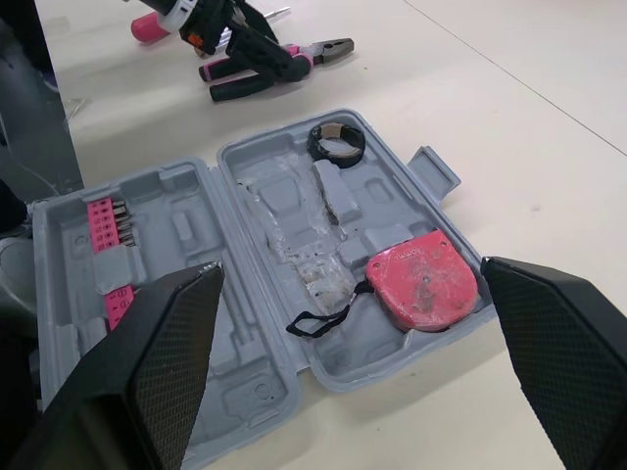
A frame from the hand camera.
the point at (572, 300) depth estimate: 6.8 centimetres
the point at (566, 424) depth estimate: 7.0 centimetres
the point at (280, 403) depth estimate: 18.5 centimetres
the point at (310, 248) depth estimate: 25.6 centimetres
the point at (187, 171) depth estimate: 27.9 centimetres
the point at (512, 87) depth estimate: 37.7 centimetres
